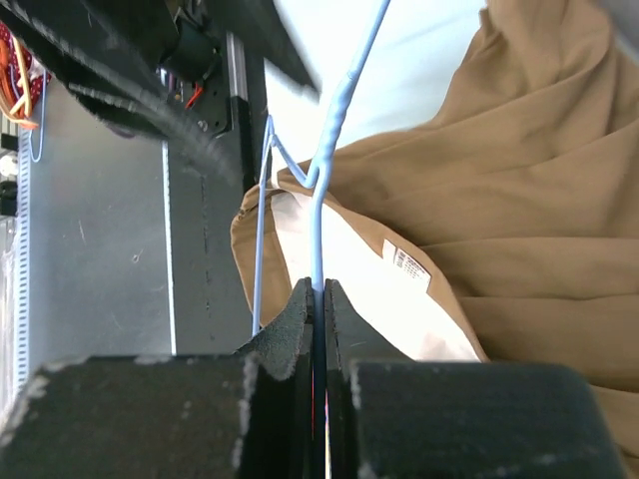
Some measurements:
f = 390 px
Can you see whether pixel (x=543, y=17) or pixel (x=31, y=321) is farther from the camera?
=> pixel (x=31, y=321)
Where along the depth axis is the skirt near (x=519, y=201), counting from the camera? In m, please.
=> about 0.294 m
Please report how much more distance separates the camera from pixel (x=105, y=202) than from pixel (x=605, y=182). In m, please.
=> about 0.303 m
what depth is pixel (x=41, y=287) at
In m, please.
=> about 0.633 m
Does pixel (x=607, y=263) fall at a range of less than 0.47 m from the camera?
=> yep
Tell me the distance from the viewpoint to pixel (x=545, y=183). In m, please.
=> about 0.286 m
